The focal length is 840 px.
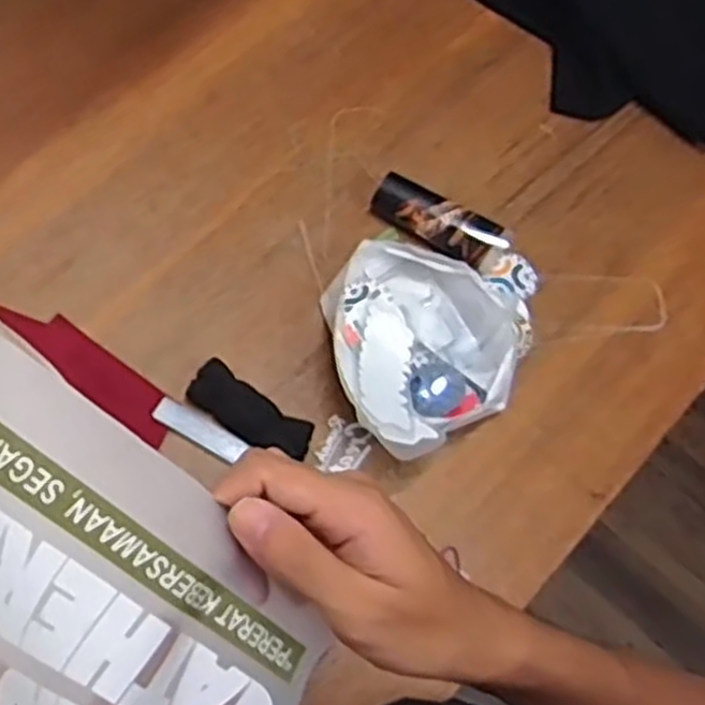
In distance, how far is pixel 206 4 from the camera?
40.40 inches

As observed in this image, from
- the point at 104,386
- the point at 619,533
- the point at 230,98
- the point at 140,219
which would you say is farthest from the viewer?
the point at 619,533

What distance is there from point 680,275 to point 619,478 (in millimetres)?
241

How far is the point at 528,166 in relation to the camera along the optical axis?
3.311ft

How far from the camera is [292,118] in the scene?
0.981 m

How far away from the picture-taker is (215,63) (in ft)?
3.284

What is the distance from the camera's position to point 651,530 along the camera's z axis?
1.741 meters

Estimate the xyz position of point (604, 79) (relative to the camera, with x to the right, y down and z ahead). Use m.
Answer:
(0.275, -0.312, 1.076)

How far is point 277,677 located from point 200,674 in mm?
38

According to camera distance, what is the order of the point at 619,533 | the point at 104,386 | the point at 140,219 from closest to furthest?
the point at 104,386 < the point at 140,219 < the point at 619,533

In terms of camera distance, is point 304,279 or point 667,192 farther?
point 667,192

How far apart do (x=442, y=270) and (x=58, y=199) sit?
41.7 cm

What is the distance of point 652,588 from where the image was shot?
5.583 feet

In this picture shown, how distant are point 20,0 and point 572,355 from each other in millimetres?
775

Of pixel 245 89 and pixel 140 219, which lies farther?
pixel 245 89

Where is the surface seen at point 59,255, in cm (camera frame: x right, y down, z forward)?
(-31.4, -10.5, 86.0)

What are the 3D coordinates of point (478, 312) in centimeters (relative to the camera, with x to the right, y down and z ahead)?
(11.6, -3.8, 89.1)

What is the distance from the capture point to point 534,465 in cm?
87.5

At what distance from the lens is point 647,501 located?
1760 millimetres

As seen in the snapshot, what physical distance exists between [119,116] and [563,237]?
50.8 centimetres

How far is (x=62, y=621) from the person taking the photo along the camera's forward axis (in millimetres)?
273

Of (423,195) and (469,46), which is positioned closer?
(423,195)

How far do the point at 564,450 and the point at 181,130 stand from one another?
1.741 ft
